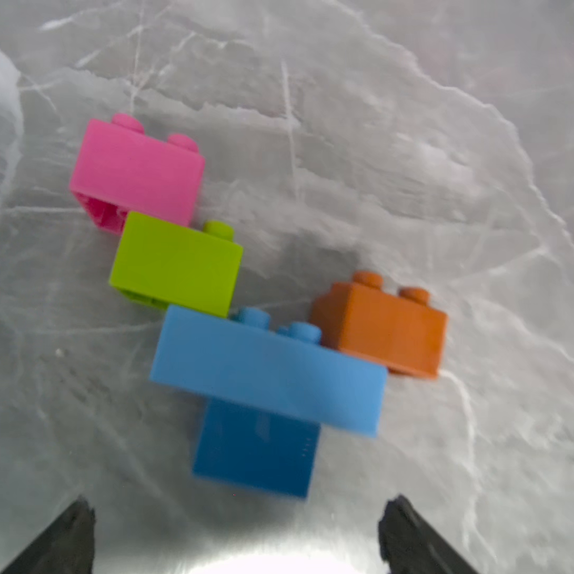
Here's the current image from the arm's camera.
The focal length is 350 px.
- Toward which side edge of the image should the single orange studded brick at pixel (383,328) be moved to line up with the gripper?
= left
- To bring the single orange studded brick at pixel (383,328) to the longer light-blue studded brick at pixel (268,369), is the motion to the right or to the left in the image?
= left
